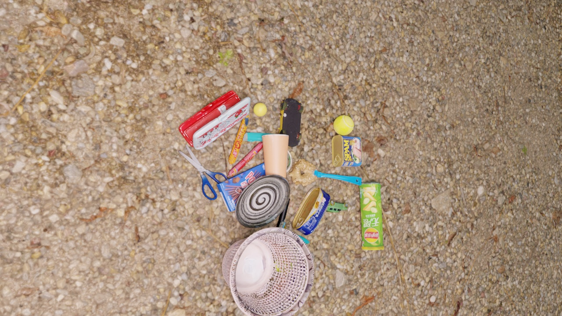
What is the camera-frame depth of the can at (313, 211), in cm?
121.6
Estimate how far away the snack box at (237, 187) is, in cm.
114.9
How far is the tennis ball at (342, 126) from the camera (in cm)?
130.1
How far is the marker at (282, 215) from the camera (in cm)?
119.8
